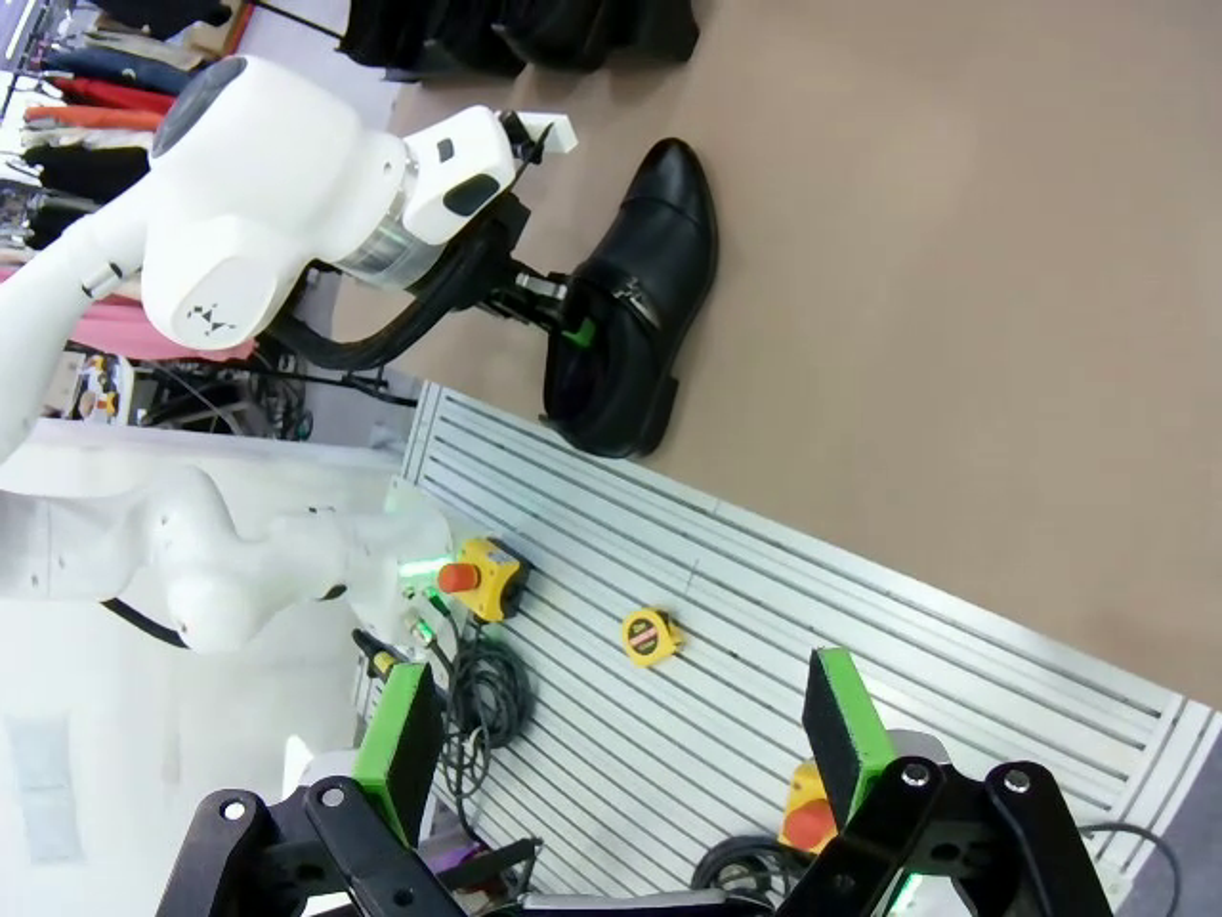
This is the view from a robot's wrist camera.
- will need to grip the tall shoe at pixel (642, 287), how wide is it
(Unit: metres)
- 0.103 metres
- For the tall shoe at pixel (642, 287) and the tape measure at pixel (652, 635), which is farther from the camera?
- The tape measure
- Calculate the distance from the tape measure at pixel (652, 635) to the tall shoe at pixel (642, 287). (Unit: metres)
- 0.372 metres
